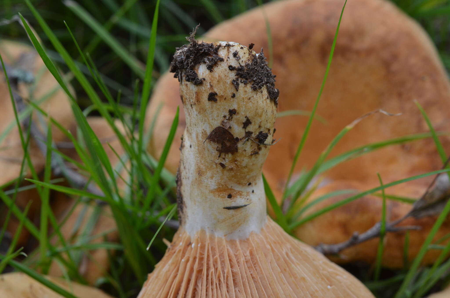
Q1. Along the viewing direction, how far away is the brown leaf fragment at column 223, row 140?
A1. 12.2 cm

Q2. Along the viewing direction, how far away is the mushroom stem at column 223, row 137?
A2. 12.2 cm

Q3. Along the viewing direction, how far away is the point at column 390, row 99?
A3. 20.6 cm

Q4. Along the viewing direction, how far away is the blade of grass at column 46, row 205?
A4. 15.5 cm

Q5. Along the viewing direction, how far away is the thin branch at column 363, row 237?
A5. 16.4 cm

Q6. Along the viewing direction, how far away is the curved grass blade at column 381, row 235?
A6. 16.1 cm

